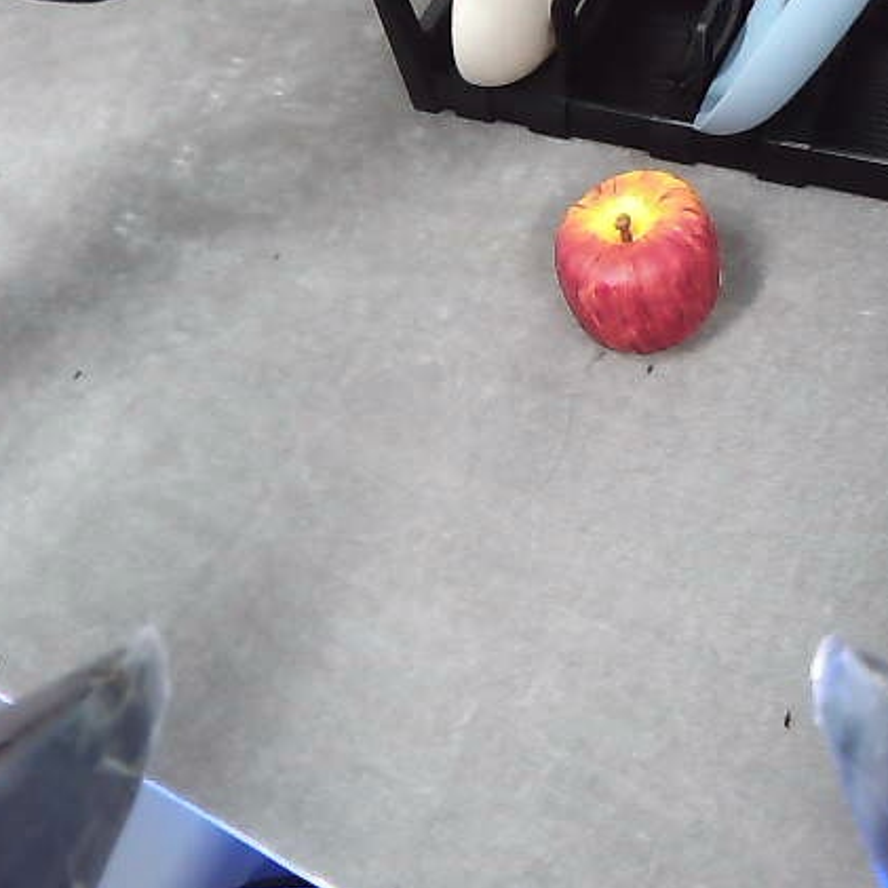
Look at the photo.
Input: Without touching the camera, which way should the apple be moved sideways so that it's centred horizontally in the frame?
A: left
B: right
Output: A
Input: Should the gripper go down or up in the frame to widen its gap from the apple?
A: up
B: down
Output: B
